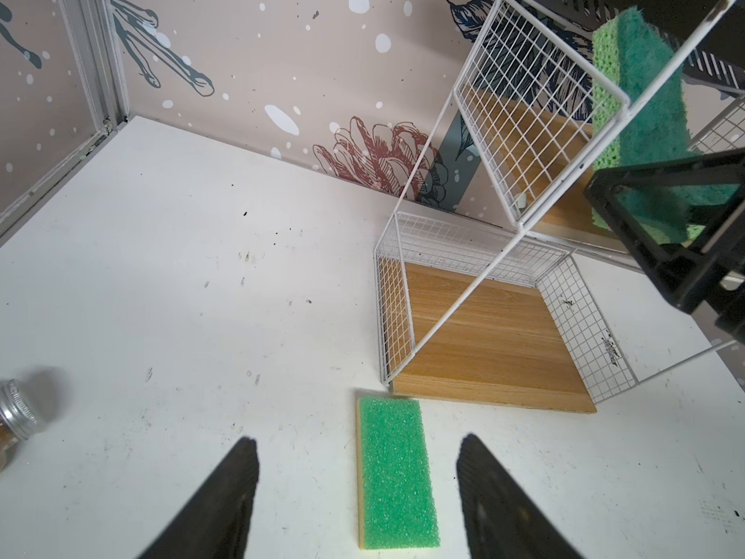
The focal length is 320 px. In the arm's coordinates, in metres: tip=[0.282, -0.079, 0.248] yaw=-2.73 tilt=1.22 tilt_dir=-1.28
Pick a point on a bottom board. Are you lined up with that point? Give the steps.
Bottom board: pixel (497, 356)
Where the gripper would land if lowered vertically: (262, 534)
Offset right in the image ≈ 0.272 m
Offset up in the image ≈ 0.177 m
Image right, in the arm's axes = (cos(yaw), sin(yaw)) = (cos(-2.73), sin(-2.73)) = (-0.916, -0.400)
Image up, in the arm's axes = (-sin(yaw), cos(yaw)) = (0.400, -0.916)
Move = offset right × image right + offset up × image up = 0.272 × (-0.916, -0.400) + 0.177 × (0.400, -0.916) = (-0.178, -0.271) m
New position = tip + move = (0.282, -0.079) + (-0.178, -0.271) = (0.104, -0.350) m
Distance to move = √((-0.178)² + (-0.271)²) = 0.324 m
Lined up (within 0.02 m)? 0.324 ≥ 0.02, so no
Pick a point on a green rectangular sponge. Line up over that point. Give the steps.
Green rectangular sponge: pixel (397, 521)
Where the gripper would land if lowered vertically: (262, 534)
Offset right in the image ≈ 0.111 m
Offset up in the image ≈ 0.008 m
Image right, in the arm's axes = (cos(yaw), sin(yaw)) = (cos(-2.73), sin(-2.73)) = (-0.916, -0.400)
Image up, in the arm's axes = (-sin(yaw), cos(yaw)) = (0.400, -0.916)
Move = offset right × image right + offset up × image up = 0.111 × (-0.916, -0.400) + 0.008 × (0.400, -0.916) = (-0.098, -0.052) m
New position = tip + move = (0.282, -0.079) + (-0.098, -0.052) = (0.184, -0.131) m
Distance to move = √((-0.098)² + (-0.052)²) = 0.111 m
Already lined up (within 0.02 m)? 0.111 ≥ 0.02, so no
